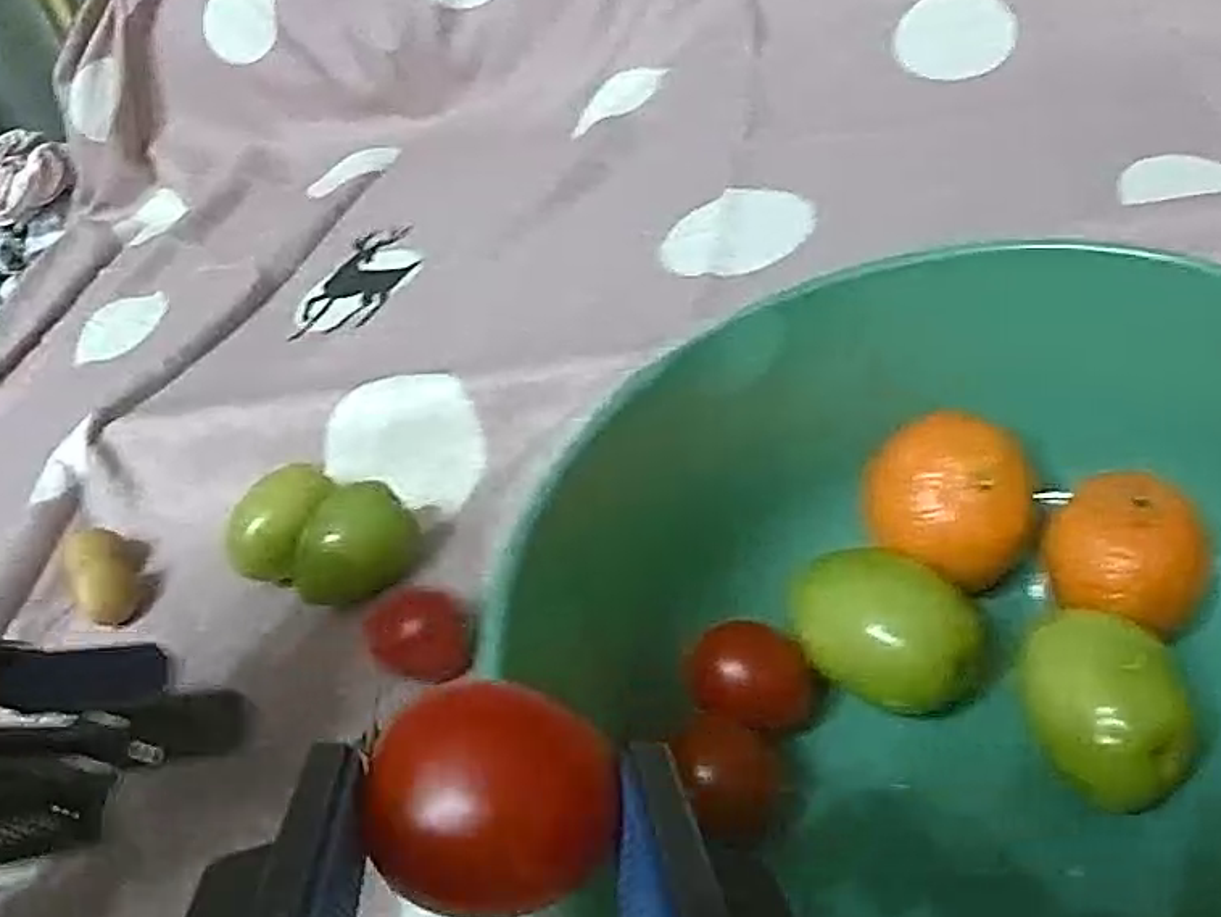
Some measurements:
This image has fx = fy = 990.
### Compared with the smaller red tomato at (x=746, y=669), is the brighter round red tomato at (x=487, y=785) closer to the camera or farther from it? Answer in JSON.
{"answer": "closer"}

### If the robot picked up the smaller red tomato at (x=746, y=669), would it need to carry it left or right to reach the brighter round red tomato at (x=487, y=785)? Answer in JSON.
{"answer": "left"}

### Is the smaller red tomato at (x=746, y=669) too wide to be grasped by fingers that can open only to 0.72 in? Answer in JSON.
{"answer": true}

